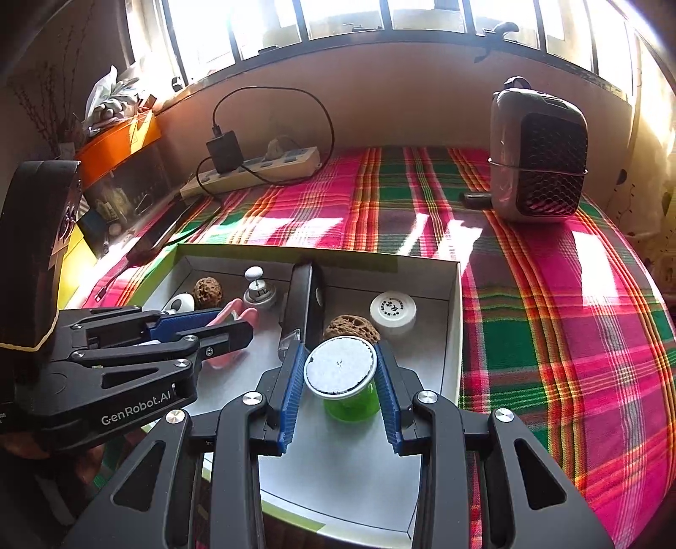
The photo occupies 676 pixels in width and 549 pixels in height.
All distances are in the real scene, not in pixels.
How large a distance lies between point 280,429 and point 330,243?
7.02 inches

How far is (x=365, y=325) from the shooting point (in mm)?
133

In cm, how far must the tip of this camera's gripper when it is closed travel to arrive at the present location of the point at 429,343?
5.5

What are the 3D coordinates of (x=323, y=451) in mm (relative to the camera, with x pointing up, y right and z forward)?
(-85, -6, 112)

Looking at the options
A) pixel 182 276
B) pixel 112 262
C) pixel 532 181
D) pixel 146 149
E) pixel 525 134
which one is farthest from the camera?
pixel 146 149

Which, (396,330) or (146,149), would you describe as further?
(146,149)

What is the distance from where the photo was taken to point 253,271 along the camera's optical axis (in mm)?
167

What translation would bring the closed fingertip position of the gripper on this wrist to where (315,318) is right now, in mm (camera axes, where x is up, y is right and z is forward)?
(16, -13, 20)

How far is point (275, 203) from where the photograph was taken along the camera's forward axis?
0.307m

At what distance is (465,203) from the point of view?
0.800ft

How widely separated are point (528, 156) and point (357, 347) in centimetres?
20.6

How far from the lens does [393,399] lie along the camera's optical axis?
3.04 inches

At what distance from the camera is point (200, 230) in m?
0.304

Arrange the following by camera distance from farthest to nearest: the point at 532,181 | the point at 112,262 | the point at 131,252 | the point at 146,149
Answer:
the point at 146,149, the point at 112,262, the point at 131,252, the point at 532,181

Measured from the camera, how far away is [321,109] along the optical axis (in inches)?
14.93

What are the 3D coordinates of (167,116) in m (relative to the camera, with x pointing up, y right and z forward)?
(0.377, -0.379, 0.403)

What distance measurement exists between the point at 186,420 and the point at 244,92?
51.7 centimetres

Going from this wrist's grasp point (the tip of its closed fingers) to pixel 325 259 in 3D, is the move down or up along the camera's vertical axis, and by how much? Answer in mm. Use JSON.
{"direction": "up", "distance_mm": 52}

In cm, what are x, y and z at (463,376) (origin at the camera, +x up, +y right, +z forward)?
(-5.2, 7.1, 12.6)

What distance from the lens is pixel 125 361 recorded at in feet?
0.267

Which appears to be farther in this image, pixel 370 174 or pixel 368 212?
pixel 370 174

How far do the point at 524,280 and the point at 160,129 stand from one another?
0.705 m

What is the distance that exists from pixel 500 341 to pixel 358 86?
419mm

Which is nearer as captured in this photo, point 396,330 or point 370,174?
point 396,330

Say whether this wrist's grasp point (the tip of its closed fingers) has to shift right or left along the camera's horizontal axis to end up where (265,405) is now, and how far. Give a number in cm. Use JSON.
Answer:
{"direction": "left", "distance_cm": 2.3}

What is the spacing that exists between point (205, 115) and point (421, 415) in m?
0.592

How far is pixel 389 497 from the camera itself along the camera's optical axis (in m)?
0.089
